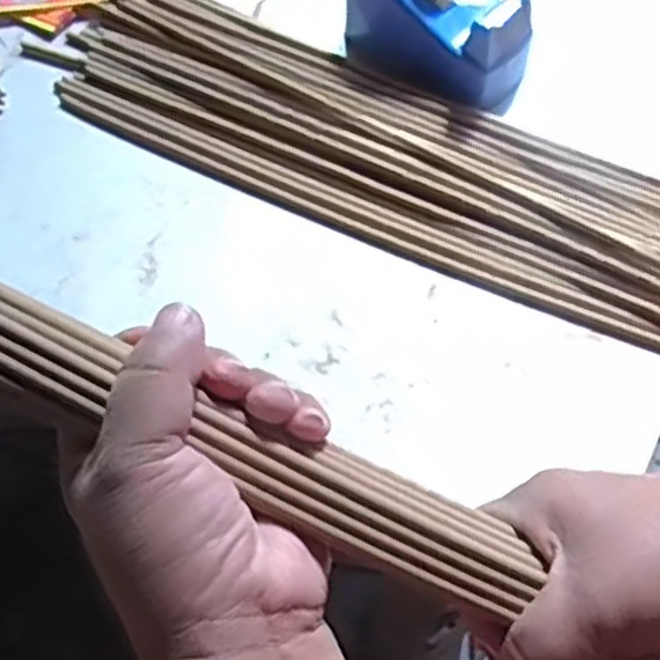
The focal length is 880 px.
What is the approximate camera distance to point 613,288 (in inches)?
16.13

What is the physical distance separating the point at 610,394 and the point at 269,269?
0.170 meters

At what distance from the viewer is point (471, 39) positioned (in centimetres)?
44.9

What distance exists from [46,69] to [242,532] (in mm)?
344

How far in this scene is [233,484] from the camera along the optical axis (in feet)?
0.860

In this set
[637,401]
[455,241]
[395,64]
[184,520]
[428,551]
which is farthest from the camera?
[395,64]

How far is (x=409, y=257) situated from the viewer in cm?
42.9

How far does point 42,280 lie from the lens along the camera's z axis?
425 millimetres

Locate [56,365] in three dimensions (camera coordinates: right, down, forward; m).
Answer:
(-0.082, 0.011, 0.266)

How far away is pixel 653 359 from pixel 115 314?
0.813 ft

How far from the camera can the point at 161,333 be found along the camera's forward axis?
25.8cm

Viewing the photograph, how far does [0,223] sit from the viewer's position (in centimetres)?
44.6

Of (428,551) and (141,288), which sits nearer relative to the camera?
(428,551)

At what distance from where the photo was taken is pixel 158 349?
25.4 cm

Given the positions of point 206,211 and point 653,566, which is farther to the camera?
point 206,211

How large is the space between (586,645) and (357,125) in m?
0.301

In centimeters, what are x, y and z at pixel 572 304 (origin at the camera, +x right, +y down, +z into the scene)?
(11.5, -1.2, 41.0)

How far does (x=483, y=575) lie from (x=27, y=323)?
158 millimetres

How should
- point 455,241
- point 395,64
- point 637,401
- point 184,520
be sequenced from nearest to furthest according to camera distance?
1. point 184,520
2. point 637,401
3. point 455,241
4. point 395,64

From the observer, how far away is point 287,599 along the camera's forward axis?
0.253 m

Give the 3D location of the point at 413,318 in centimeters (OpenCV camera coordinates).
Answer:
(3.9, -0.5, 41.3)

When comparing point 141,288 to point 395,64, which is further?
point 395,64

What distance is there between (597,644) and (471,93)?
1.014 feet
